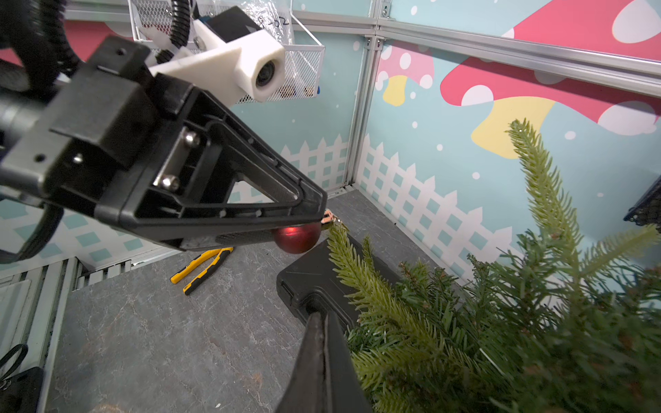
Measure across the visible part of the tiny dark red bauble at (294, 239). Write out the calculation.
Real size ≈ 2.4 cm
Endpoints: (276, 243), (319, 235)
Size in pixels = √((319 − 276)² + (243 − 235)²) = 44 px
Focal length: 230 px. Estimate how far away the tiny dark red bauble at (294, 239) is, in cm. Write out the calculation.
Distance from the camera = focal length × real size / size in pixels = 230 × 2.4 / 44 = 12.5 cm
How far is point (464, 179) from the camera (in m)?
0.502
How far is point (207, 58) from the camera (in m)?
0.131
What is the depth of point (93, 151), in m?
0.082
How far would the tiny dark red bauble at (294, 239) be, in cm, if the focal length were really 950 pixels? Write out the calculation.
Distance from the camera = focal length × real size / size in pixels = 950 × 2.4 / 44 = 51.8 cm
